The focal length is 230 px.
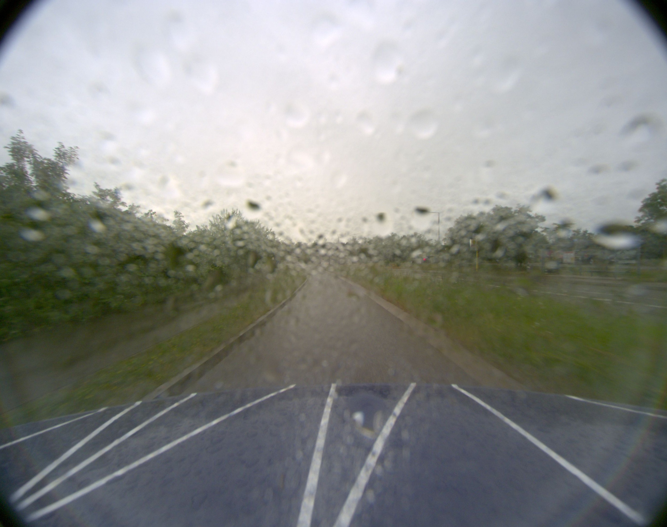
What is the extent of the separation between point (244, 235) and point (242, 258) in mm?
2771

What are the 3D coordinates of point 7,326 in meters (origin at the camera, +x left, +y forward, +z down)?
(6.61, 4.73, 1.22)

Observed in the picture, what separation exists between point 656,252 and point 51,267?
45.2 meters

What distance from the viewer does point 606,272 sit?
1516 cm

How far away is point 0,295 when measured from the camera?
4896 mm

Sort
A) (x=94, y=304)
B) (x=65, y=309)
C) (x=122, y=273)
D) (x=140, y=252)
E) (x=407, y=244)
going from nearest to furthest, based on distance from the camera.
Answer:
1. (x=65, y=309)
2. (x=94, y=304)
3. (x=122, y=273)
4. (x=140, y=252)
5. (x=407, y=244)

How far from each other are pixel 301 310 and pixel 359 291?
19.6ft

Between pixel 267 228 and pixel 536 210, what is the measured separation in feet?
88.1

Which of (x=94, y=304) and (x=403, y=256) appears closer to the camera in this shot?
(x=94, y=304)

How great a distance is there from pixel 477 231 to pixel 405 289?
1010 inches

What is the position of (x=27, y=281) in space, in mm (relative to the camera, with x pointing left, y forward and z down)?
(7552, 5766, 389)

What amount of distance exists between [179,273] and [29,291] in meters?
6.13

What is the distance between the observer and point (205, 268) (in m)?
15.1

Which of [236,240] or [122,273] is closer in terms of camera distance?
[122,273]

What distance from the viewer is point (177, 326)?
20.0 feet

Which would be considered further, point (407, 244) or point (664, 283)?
point (407, 244)

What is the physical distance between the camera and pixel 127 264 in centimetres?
943

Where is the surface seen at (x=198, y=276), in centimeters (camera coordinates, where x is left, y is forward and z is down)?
(812, 1397, 64)

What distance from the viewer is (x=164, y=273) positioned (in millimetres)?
11303

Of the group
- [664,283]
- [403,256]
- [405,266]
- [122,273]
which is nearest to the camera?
[122,273]

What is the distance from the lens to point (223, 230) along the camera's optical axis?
25.4 metres

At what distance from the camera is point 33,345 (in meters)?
4.79

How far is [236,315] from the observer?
23.0 ft
